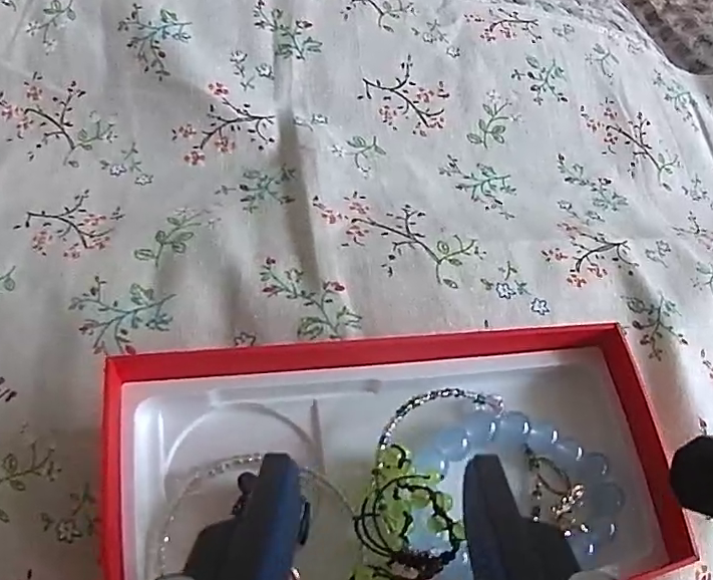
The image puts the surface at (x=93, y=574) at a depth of one hundred eighty-five millimetres.
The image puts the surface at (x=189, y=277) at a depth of two hundred sixty-four millimetres.
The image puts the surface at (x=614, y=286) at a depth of three hundred two millimetres.
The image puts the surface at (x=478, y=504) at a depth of one hundred three millimetres.
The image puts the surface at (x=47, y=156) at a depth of three hundred fifteen millimetres.
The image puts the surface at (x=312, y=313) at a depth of two hundred fifty-seven millimetres.
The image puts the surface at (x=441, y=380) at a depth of two hundred six millimetres.
